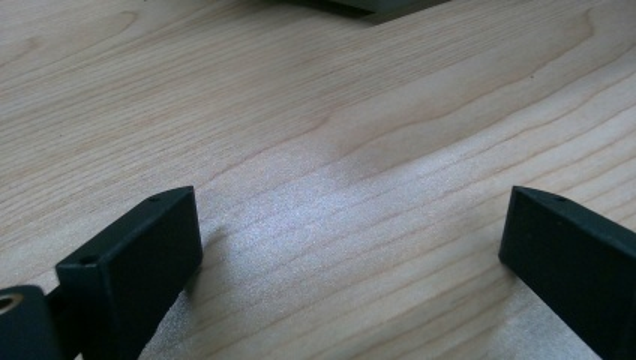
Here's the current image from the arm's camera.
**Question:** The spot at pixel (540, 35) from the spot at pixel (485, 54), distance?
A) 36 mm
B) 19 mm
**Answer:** A

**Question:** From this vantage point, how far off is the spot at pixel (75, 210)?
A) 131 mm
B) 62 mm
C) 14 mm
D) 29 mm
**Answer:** A

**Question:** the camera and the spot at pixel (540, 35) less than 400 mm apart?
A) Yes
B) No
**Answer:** A

